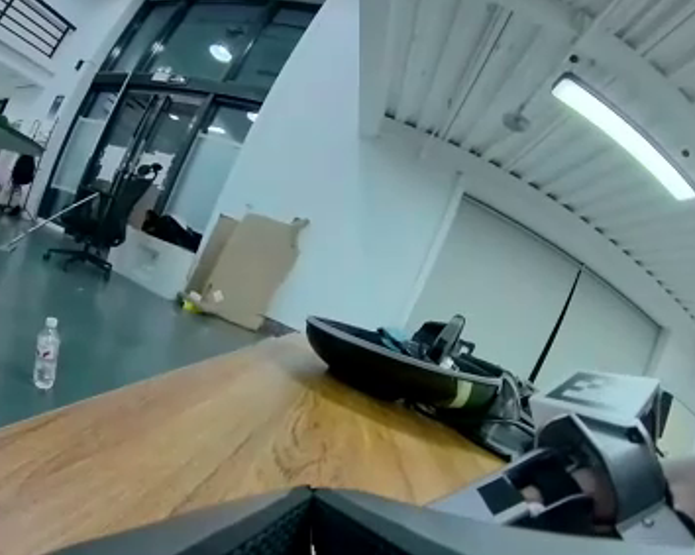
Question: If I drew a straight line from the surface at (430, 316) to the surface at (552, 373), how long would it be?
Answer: 1.78m.

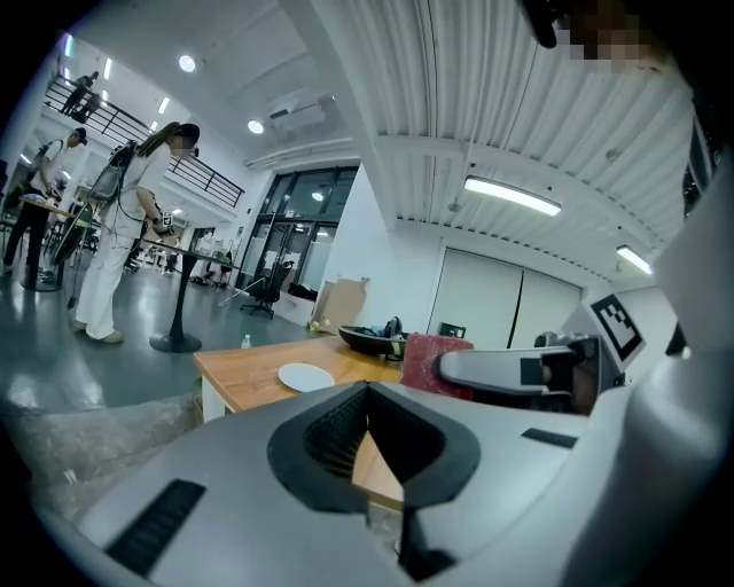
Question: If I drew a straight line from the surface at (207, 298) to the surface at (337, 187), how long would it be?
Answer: 4.27m.

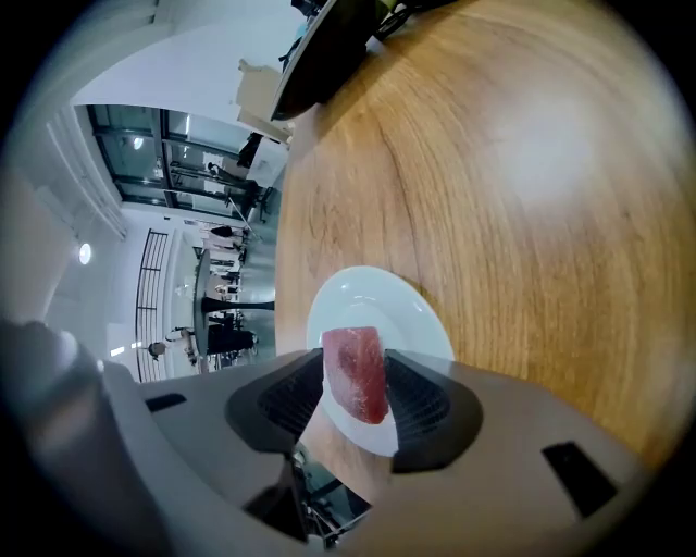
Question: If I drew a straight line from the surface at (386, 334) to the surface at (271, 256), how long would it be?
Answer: 2.46m.

